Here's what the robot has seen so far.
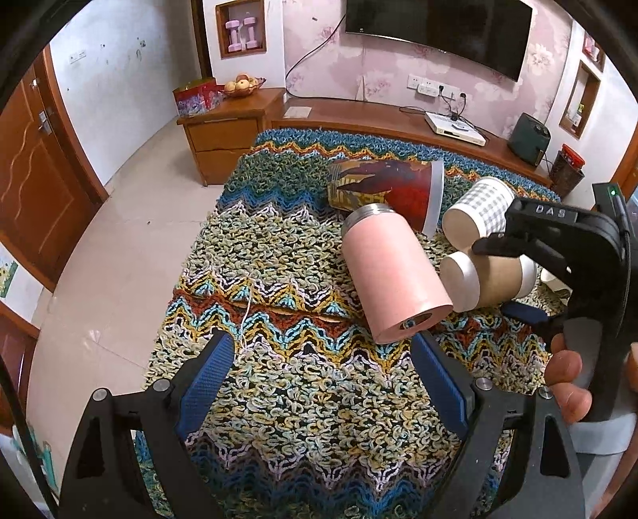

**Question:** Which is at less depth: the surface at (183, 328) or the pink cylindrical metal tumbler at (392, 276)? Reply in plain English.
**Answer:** The pink cylindrical metal tumbler at (392, 276) is closest.

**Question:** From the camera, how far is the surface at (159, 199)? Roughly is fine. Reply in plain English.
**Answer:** It's about 127cm away.

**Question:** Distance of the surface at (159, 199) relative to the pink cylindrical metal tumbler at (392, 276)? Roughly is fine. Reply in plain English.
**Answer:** approx 159cm

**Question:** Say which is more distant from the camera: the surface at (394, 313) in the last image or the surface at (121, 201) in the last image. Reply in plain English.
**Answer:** The surface at (121, 201) in the last image is deeper.

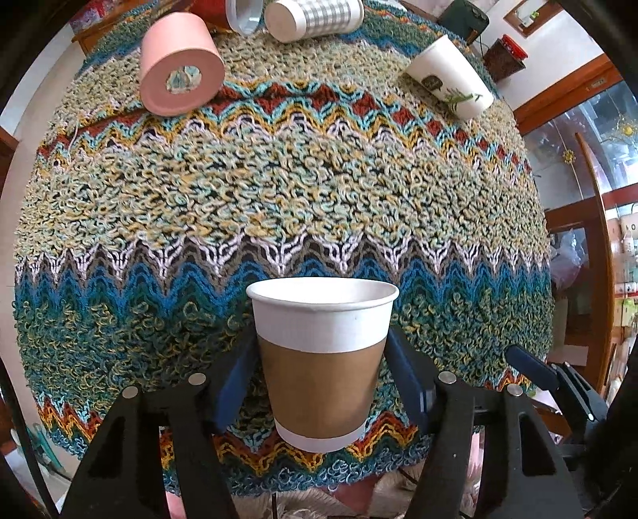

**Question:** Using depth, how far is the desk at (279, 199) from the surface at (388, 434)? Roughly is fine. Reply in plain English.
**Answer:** I get 20cm.

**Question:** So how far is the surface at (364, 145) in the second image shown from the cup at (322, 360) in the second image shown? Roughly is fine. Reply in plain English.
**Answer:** Around 16cm.

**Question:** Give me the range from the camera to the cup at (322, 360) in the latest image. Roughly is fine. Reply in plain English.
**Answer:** About 9cm from the camera.

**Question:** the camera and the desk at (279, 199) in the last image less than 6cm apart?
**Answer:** no

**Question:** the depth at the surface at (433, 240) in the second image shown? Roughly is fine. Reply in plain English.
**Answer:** Maybe 18cm.

